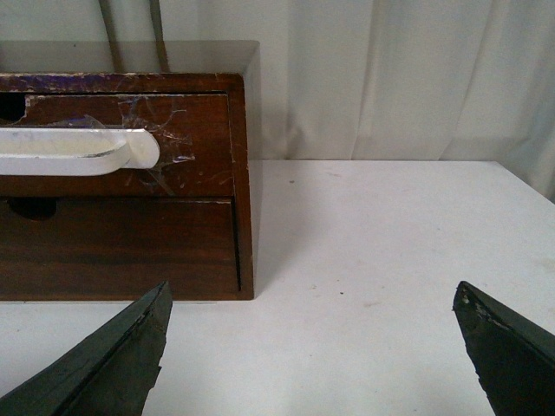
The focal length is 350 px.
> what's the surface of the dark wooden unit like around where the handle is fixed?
it's got shiny, wrinkled bits of what looks like clear tape stuck over the wood.
> Are the camera and the spot at (387, 364) less than 500 millimetres apart?
yes
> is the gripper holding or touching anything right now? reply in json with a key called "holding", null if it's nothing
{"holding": null}
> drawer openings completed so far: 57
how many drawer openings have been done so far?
57 drawer openings have been completed so far.
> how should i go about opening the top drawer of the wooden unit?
pull gently by the white handle
> The spot at (512, 240) is less than 200 millimetres from camera, true?
no
